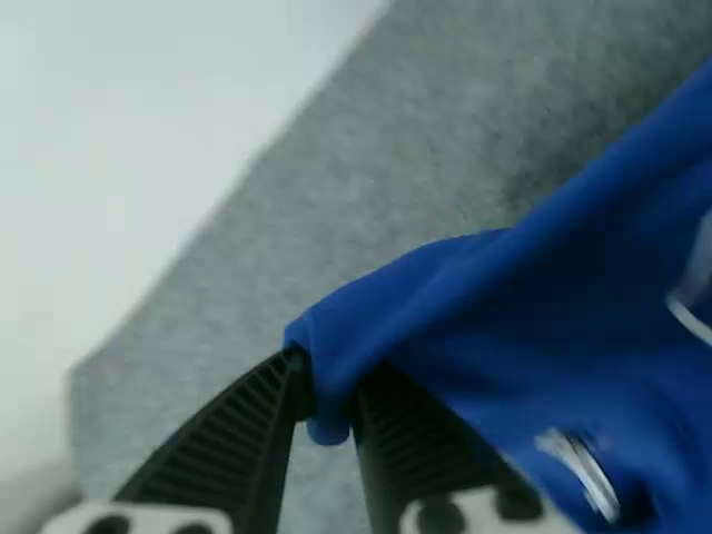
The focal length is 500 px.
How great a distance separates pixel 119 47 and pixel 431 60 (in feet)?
0.750

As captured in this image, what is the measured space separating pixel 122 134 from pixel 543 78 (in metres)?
0.326

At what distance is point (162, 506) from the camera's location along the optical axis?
0.077 meters

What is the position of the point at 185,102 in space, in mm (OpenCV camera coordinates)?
(-139, -136, 413)

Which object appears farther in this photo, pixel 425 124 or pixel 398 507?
pixel 425 124

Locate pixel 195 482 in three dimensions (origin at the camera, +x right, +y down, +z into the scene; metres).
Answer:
(-0.026, 0.035, 0.083)

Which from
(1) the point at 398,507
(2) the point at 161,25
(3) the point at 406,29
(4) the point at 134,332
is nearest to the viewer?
(1) the point at 398,507

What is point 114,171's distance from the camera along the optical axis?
1.440 ft

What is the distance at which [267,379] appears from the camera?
0.114 m

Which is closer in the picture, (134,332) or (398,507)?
(398,507)

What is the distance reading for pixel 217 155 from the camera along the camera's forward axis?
472 mm

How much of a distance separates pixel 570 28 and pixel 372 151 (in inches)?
6.35

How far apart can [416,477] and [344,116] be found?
385mm

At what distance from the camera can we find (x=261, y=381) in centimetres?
11.3

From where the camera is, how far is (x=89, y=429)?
572 millimetres

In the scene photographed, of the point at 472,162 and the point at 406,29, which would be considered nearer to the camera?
the point at 472,162

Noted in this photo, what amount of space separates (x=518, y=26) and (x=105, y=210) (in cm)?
38.3

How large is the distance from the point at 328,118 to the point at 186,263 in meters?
0.213

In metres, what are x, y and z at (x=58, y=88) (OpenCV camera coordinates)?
(-0.212, -0.129, 0.360)

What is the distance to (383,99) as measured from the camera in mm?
411

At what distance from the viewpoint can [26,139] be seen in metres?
0.380

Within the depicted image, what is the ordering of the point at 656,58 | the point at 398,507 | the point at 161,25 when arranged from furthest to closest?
the point at 161,25, the point at 656,58, the point at 398,507

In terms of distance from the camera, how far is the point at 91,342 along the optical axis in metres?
0.604
